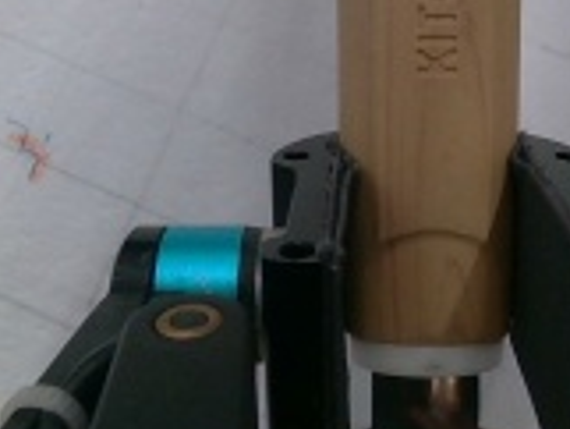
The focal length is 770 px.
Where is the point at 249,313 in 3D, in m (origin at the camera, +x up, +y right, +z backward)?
(-0.009, -0.003, -0.075)

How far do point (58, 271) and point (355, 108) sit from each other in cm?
7.7

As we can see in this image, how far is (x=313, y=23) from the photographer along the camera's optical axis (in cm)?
14.7

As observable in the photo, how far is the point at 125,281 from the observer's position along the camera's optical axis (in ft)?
0.269

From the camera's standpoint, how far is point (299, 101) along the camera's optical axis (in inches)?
5.73

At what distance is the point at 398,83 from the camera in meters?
0.089

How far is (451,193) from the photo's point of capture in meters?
0.092

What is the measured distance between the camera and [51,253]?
0.484 feet

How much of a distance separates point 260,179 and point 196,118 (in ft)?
0.056

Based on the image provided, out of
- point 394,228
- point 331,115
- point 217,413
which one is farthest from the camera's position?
point 331,115

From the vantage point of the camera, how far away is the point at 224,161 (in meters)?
0.146

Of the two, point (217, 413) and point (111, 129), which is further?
point (111, 129)

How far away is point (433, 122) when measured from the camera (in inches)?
3.55

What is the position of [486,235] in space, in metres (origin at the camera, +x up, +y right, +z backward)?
(-0.003, 0.025, -0.094)

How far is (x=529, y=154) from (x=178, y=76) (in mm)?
77

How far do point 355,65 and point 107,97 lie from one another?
0.234 feet

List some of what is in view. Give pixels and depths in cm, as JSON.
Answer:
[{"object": "handle", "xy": [426, 5], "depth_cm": 8.7}]

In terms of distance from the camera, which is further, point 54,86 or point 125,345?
point 54,86
